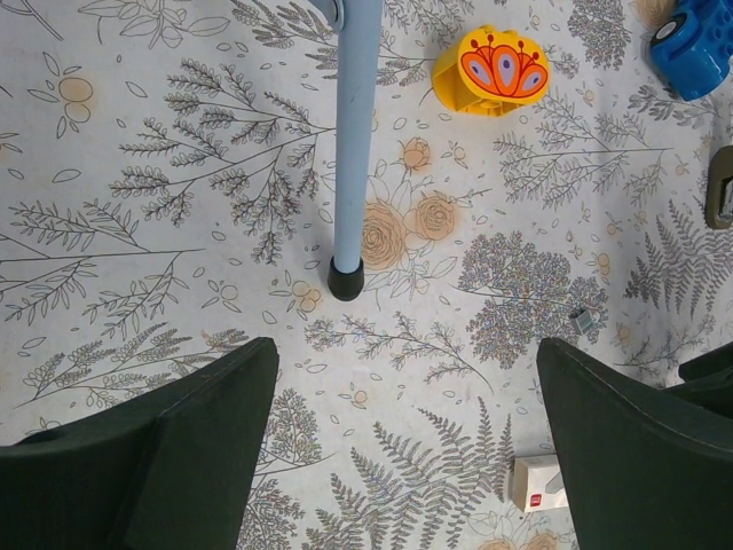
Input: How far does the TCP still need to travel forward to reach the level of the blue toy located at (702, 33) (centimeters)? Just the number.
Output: 27.3
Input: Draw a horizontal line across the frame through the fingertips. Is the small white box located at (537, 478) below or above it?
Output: below
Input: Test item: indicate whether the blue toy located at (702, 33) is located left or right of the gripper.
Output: right
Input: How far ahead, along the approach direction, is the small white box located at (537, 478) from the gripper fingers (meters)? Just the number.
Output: 0.027
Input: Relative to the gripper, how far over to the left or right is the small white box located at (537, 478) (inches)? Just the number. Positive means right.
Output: 3.2
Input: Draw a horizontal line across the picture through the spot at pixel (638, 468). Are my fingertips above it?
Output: yes
